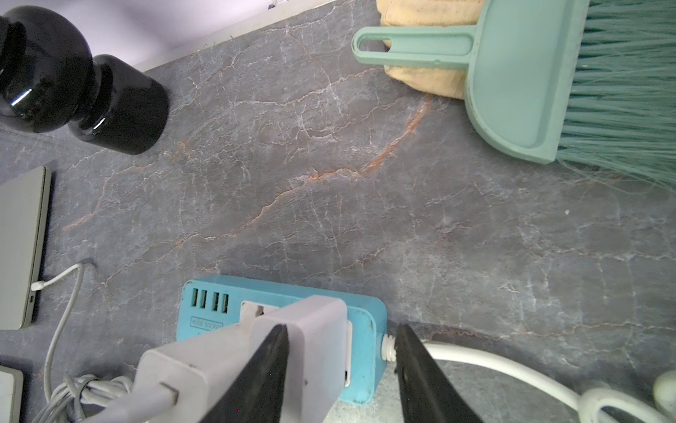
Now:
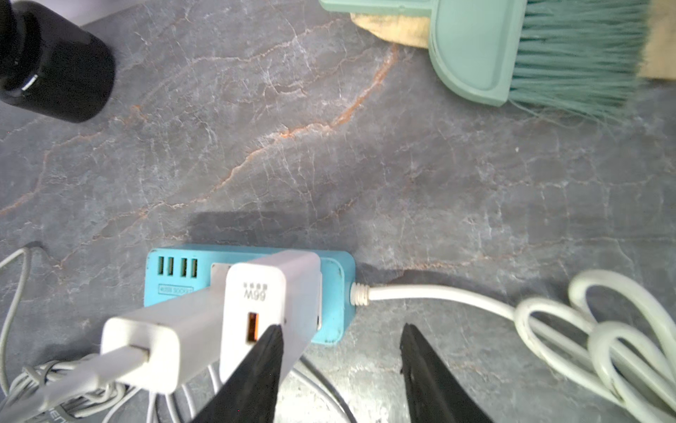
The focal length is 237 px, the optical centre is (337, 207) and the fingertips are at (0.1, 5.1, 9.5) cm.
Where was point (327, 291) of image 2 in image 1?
[357, 344]
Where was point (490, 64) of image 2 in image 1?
[535, 120]
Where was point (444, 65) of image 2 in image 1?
[482, 120]
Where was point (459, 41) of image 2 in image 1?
[498, 95]
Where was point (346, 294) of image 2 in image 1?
[377, 349]
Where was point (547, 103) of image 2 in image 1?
[603, 165]
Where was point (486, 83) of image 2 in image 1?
[529, 140]
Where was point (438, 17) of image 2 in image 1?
[476, 71]
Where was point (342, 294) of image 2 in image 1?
[373, 350]
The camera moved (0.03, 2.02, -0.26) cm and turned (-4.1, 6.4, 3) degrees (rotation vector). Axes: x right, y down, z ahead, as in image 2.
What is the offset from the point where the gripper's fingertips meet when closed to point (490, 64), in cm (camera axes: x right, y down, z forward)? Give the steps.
Same point in image 1: (535, 120)
Lens distortion: small, but non-square pixels can throw off triangulation
Estimated depth: about 14.3 cm
Right of the camera: about 9.2 cm
Down from the camera: about -8.1 cm
Offset = (right, down, depth) - fingertips = (9.2, -8.1, 14.3) - (0.1, 5.1, 9.5) = (9.1, -13.2, 4.8) cm
Would the fingertips close on that exact spot? no
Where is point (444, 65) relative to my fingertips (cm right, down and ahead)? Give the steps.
Same point in image 1: (482, 120)
Lens distortion: small, but non-square pixels can throw off triangulation
Estimated depth: about 14.7 cm
Right of the camera: about 6.6 cm
Down from the camera: about -8.2 cm
Offset = (right, down, depth) - fingertips = (6.6, -8.2, 14.7) - (0.1, 5.1, 9.5) = (6.5, -13.3, 5.2) cm
Would the fingertips close on that exact spot? no
